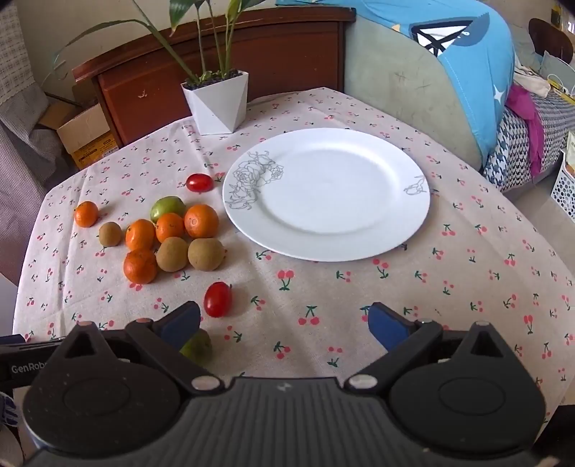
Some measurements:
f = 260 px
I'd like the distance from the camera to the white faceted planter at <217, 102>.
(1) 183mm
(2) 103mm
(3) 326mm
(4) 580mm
3
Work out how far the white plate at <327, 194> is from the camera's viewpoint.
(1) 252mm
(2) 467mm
1
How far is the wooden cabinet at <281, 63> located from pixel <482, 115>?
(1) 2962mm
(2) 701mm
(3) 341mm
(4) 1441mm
3
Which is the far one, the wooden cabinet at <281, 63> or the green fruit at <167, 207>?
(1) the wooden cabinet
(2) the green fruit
1
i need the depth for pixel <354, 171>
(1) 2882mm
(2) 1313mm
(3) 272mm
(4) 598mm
3
